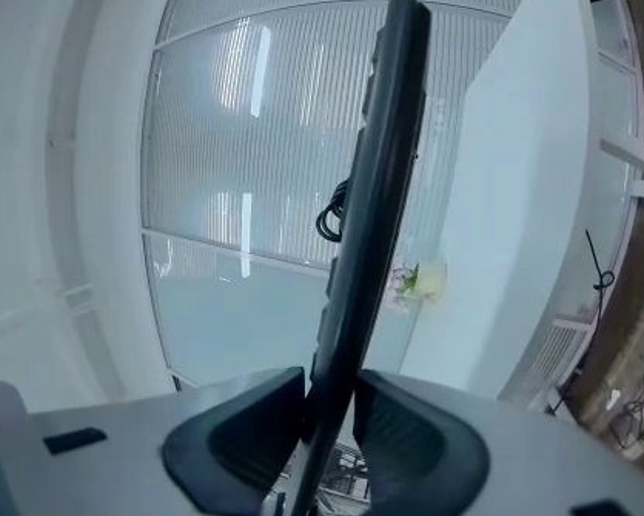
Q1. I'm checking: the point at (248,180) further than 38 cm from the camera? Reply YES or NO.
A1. YES

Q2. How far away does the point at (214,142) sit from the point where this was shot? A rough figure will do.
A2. approx. 91 cm

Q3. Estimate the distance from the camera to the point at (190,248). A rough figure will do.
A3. approx. 111 cm

